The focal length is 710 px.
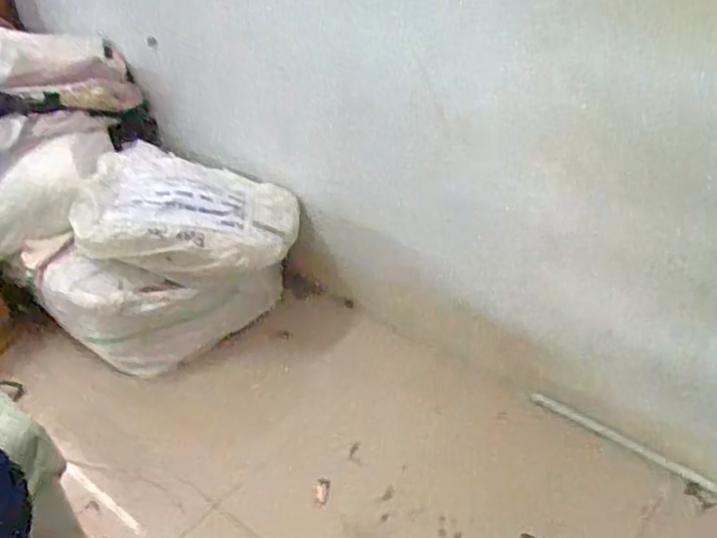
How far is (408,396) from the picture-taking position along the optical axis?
1.46 meters

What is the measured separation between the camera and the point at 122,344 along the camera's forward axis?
139.0cm

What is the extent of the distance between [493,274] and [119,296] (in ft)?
2.40

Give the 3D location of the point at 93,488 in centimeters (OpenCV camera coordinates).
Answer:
(-44.7, 37.0, 119.9)

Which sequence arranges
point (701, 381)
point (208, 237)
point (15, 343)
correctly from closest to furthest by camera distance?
point (701, 381) → point (208, 237) → point (15, 343)

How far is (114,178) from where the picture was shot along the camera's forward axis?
1.43m

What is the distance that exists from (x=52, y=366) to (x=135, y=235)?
34.7 centimetres

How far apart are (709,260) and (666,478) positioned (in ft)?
1.33

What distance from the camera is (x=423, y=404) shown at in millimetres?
1443

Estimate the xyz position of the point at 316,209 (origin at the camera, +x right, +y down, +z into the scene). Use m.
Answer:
(-0.094, -0.135, 1.598)

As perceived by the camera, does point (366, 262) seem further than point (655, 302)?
Yes

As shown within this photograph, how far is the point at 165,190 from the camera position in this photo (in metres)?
1.40

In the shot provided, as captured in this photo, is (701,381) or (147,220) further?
(147,220)

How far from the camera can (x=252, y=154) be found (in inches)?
65.98

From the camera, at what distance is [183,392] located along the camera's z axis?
1429 mm

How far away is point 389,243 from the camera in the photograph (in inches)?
60.25

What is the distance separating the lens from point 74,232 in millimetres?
1394

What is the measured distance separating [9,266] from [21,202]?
0.13 metres

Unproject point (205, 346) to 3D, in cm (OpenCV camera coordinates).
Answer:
(-32.3, 16.4, 149.5)

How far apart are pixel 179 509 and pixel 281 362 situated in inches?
15.81

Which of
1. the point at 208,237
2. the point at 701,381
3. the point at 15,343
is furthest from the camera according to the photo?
the point at 15,343

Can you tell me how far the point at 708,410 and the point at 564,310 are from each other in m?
0.30

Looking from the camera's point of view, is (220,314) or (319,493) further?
(220,314)
